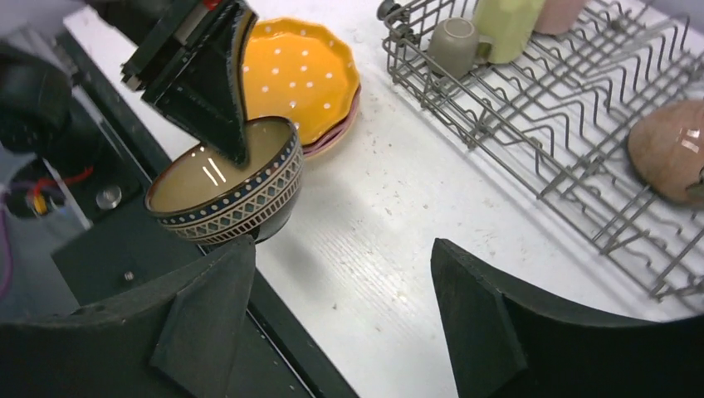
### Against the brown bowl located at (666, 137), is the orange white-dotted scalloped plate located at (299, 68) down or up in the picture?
up

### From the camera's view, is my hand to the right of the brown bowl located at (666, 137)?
No

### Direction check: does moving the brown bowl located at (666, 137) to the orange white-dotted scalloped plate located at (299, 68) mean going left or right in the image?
left

